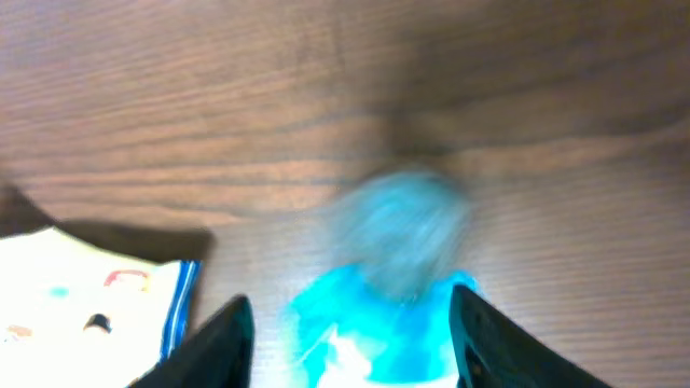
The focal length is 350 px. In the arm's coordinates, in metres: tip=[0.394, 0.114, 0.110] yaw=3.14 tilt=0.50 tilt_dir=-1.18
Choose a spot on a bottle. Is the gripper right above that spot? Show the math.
Bottle: at (388, 274)
Where the gripper would land: (383, 257)
Gap right in the picture ≈ 0.003 m
Gap up in the picture ≈ -0.010 m
Picture right, in the arm's axes = (cos(yaw), sin(yaw)) = (cos(3.14), sin(3.14)) = (-1.000, 0.002)
Picture up, in the arm's axes = (-sin(yaw), cos(yaw)) = (-0.002, -1.000)
Move = gap right * picture right + gap up * picture up = 0.003 * (-1.000, 0.002) + (-0.010) * (-0.002, -1.000) = (-0.003, 0.010) m
Target = tip + move = (0.394, 0.114) + (-0.003, 0.010) = (0.391, 0.124) m
Length of the move = sqrt((-0.003)^2 + 0.010^2) = 0.010 m
Lined up (within 0.02 m)? 0.010 < 0.02, so yes
